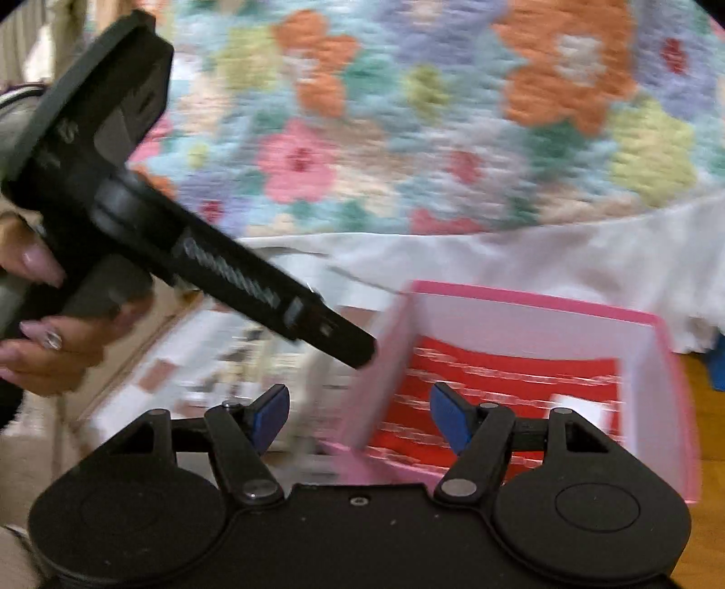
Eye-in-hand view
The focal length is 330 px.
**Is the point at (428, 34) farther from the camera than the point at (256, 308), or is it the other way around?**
Looks like the point at (428, 34).

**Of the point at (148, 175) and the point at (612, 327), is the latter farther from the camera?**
no

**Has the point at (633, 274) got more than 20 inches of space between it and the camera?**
no

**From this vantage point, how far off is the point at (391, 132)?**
I'd say 14.2 inches.

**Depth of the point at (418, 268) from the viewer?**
Around 18.1 inches.

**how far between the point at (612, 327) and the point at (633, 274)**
Roughly 3.3 inches in a straight line.

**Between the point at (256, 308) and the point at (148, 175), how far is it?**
It's about 24.3 inches.

